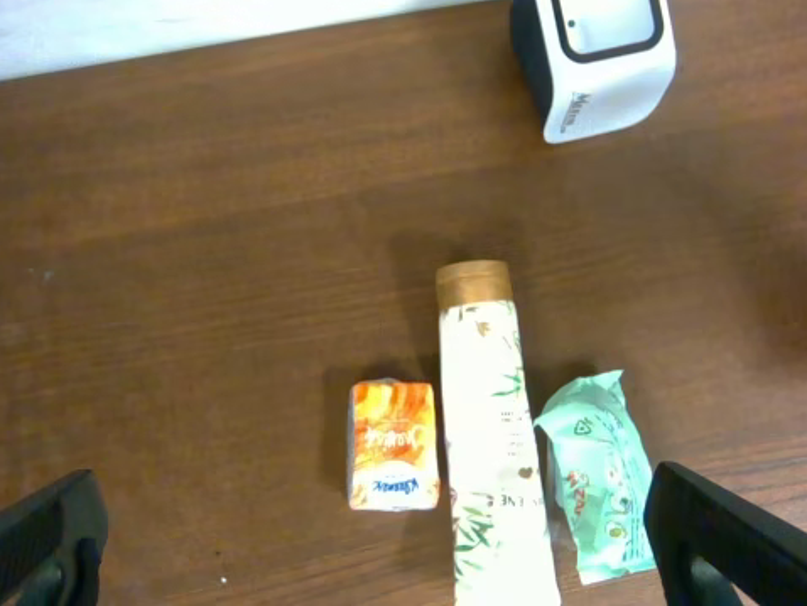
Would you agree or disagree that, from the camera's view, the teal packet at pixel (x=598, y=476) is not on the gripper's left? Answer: Agree.
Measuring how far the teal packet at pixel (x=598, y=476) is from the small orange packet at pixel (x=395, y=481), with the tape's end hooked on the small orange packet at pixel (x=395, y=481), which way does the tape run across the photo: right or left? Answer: Right.
